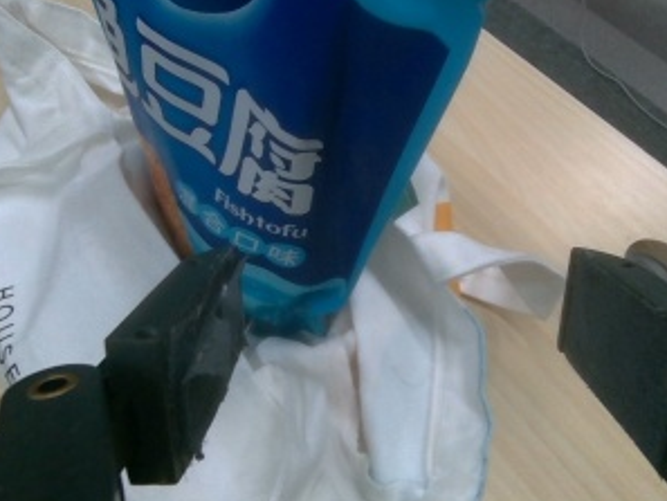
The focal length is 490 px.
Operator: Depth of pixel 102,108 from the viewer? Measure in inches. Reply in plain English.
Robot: The camera is 10.8 inches from pixel 102,108.
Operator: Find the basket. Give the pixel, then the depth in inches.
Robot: I don't see the basket anywhere in the frame.
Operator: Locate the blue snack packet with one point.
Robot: 297,117
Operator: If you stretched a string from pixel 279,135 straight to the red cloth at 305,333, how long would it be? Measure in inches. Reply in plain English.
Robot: I can't answer that: there isn't a red cloth in the photo.
